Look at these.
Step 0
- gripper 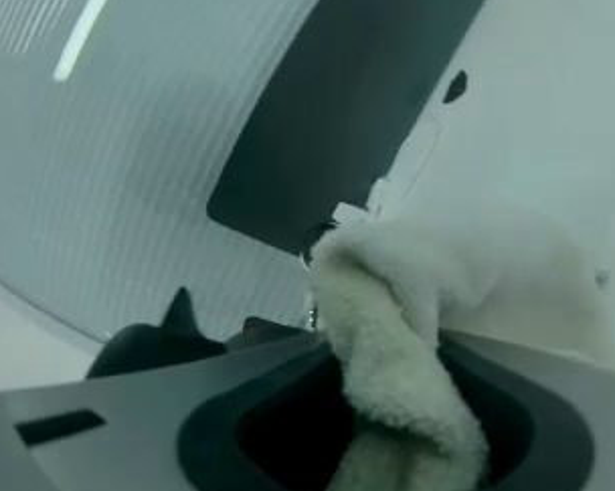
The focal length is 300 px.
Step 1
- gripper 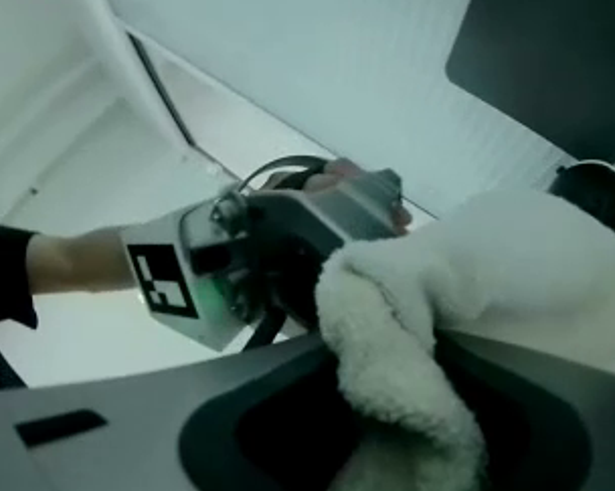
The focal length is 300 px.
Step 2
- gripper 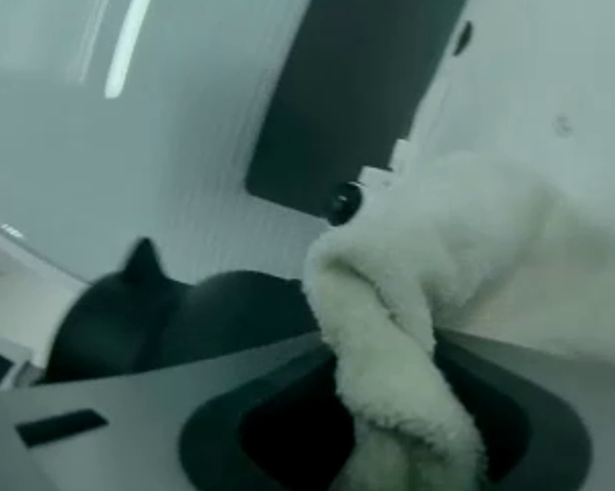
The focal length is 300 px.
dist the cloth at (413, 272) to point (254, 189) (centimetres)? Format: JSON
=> {"result_cm": 49.7}
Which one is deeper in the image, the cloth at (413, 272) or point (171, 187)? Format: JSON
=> {"result": "point (171, 187)"}
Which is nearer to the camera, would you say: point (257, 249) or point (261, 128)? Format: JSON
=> {"result": "point (261, 128)"}
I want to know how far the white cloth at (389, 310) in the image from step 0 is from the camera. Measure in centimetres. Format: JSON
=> {"result_cm": 9.0}
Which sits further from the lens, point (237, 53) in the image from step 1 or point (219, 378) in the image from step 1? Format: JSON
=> {"result": "point (237, 53) in the image from step 1"}
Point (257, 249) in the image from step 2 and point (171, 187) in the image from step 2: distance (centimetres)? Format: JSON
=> {"result_cm": 22.4}
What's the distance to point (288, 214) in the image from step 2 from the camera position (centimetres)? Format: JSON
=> {"result_cm": 63.9}
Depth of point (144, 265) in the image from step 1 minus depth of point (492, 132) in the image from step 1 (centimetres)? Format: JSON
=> {"result_cm": -17.0}
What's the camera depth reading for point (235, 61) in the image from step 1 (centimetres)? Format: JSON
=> {"result_cm": 69.8}
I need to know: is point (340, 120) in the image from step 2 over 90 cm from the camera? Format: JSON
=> {"result": false}
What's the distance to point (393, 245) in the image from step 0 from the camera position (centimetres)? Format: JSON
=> {"result_cm": 9.7}
